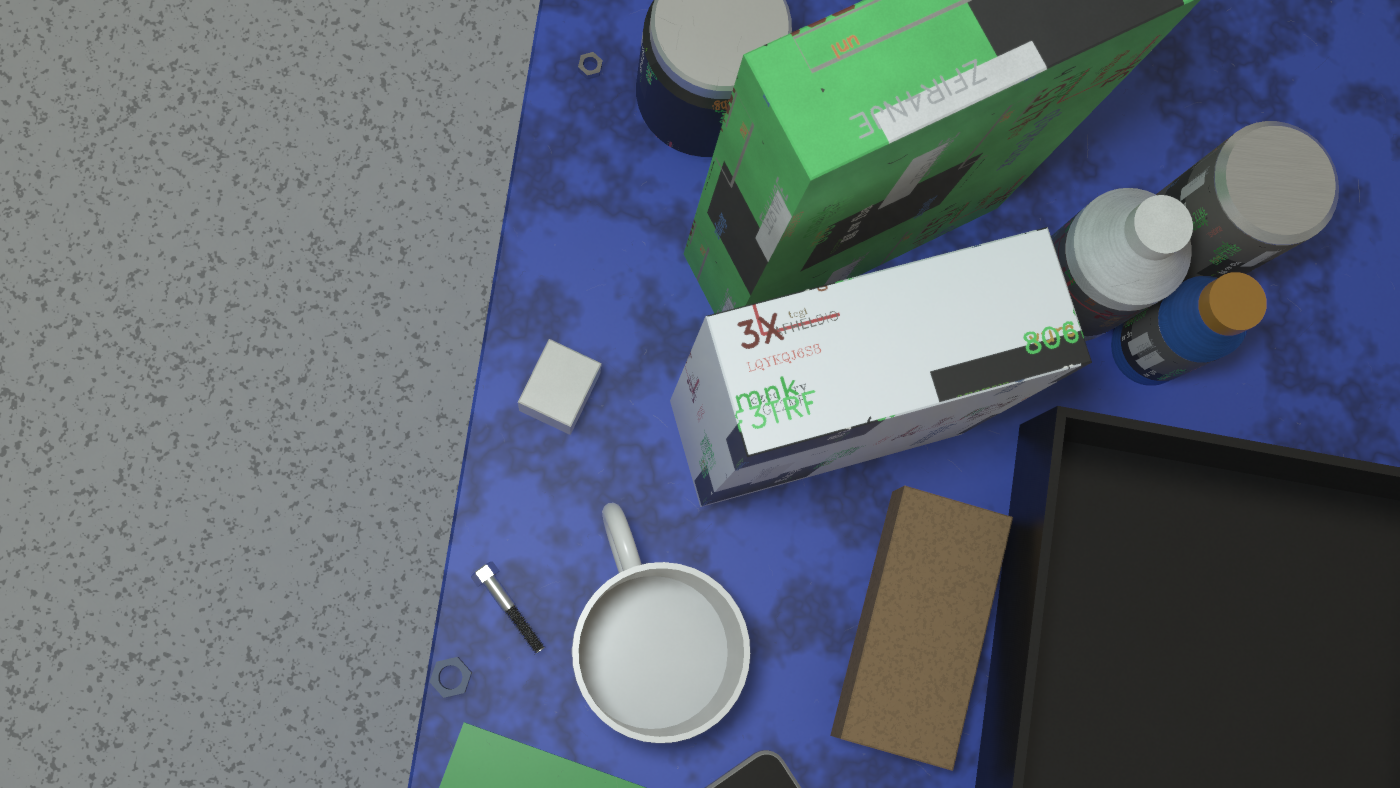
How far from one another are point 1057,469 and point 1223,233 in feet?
0.487

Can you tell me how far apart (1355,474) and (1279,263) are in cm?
14.2

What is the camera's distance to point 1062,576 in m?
0.818

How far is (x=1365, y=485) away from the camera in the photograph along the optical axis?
818 millimetres

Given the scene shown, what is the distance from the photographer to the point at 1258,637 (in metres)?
0.822

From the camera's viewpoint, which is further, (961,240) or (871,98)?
(961,240)

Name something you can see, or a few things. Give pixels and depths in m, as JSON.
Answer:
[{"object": "can", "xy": [1255, 197], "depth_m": 0.740}, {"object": "jar", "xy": [699, 64], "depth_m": 0.748}]

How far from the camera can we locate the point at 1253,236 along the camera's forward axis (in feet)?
2.428

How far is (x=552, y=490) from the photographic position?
803mm

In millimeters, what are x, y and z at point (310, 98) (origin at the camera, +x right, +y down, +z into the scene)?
(-392, -297, 1470)

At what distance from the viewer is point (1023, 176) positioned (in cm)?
78.9

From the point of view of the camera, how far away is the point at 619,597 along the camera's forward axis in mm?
793

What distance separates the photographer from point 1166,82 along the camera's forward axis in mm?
880

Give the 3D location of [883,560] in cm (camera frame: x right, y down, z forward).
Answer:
(9.9, 9.0, 78.8)

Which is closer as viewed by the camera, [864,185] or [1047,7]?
[1047,7]

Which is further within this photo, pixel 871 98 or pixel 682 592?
pixel 682 592

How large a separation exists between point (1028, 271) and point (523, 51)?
3.203ft

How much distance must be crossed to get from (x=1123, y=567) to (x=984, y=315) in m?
0.266
